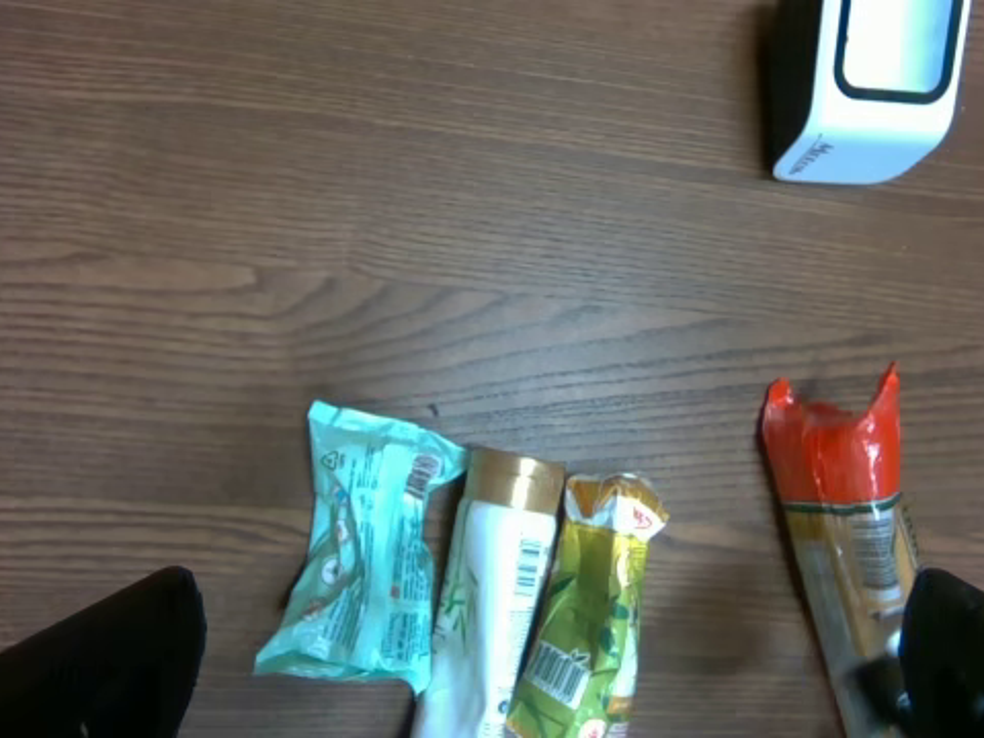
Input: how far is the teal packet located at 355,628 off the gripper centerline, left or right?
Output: 0.021 meters to the left.
